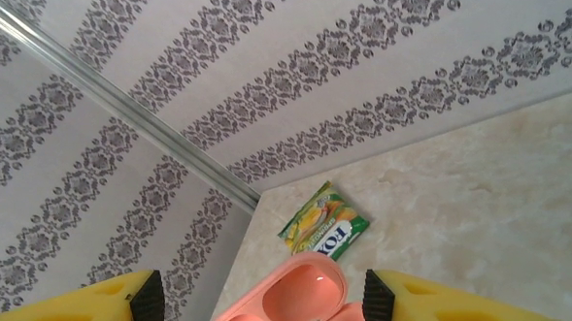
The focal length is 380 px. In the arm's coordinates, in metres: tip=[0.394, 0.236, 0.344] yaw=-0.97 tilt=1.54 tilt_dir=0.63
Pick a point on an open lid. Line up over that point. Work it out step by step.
Open lid: pixel (282, 320)
Spot straight below the gripper: below the image
Error right in the image ≈ -0.022 m
Error up in the image ≈ 0.017 m
Image right, in the arm's axes = (cos(yaw), sin(yaw)) = (cos(-0.97), sin(-0.97)) = (0.565, -0.825)
Image up, in the arm's axes = (-sin(yaw), cos(yaw)) = (0.825, 0.565)
Move = error right × image right + error up × image up = -0.022 × (0.565, -0.825) + 0.017 × (0.825, 0.565) = (0.002, 0.028) m
Goal = tip + move = (0.394, 0.236) + (0.002, 0.028) = (0.396, 0.264) m
Length of the move = √(0.002² + 0.028²) = 0.028 m
Already lined up (within 0.02 m)? 0.028 ≥ 0.02, so no
